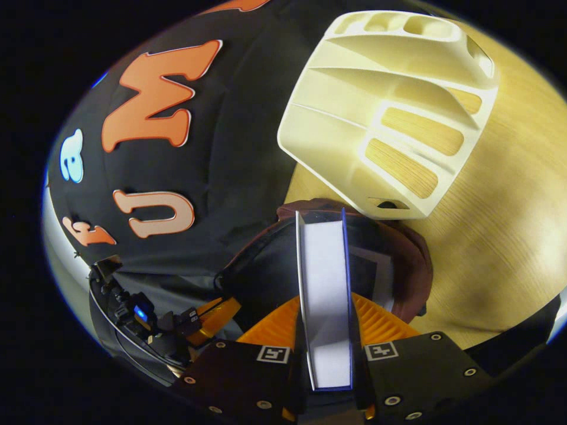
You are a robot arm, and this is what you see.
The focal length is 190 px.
- The bookshelf @ (390, 112) is how far from pixel (247, 177)? Give it in centimeters. Round it.
- Around 46 cm, point to point.
- Need depth of the bookshelf @ (390, 112) from the camera. Give it in centimeters. Round it.
- Its depth is about 27 cm.
- When you look at this picture and think about how far things are from the camera, which would you say is nearer, pixel (374, 338) or pixel (246, 143)?
- Pixel (374, 338) sits closer.
- Tell me which of pixel (372, 86) and pixel (443, 155) is more distant from the lens.
- Pixel (372, 86) is further away.
- Give the depth of pixel (247, 177) relative to the camera. Give it in centimeters. Round it.
- The camera is 60 cm from pixel (247, 177).
- Depth estimate for pixel (287, 342), please. Give it in centimeters. Round it.
- Approximately 7 cm.
- Estimate how far from the lens pixel (273, 216) is. Give it in centimeters. Round it.
- The camera is 75 cm from pixel (273, 216).
